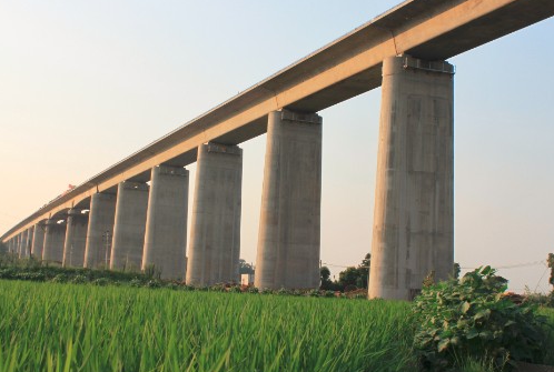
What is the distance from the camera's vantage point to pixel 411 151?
30.1m

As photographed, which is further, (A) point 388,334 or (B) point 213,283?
(B) point 213,283

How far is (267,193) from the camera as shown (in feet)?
131

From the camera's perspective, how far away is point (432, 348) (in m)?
9.24

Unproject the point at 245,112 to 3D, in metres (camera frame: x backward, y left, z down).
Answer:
(-45.16, 2.02, -4.69)

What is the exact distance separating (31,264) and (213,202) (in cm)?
1572

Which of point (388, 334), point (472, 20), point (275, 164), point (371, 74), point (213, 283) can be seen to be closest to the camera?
point (388, 334)

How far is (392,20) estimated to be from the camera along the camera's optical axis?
98.3 feet

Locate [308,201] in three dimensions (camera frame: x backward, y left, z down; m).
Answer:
(-40.98, -1.82, 0.90)

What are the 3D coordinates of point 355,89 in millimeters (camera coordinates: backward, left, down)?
(-36588, -4036, -4986)

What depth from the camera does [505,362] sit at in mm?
8700

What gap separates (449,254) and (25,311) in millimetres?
25181

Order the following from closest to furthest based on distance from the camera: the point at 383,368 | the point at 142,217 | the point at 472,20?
the point at 383,368
the point at 472,20
the point at 142,217

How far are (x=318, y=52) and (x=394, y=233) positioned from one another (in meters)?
10.6

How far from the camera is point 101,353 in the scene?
368cm

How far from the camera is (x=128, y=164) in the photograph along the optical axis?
222 feet

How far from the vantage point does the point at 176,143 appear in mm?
56747

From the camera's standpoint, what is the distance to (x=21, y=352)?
3.79 m

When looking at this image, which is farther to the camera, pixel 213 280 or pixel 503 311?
pixel 213 280

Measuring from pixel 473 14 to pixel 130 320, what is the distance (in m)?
22.8

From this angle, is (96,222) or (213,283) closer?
(213,283)

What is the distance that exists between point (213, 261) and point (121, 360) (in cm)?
4692

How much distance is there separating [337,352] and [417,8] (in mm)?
25432
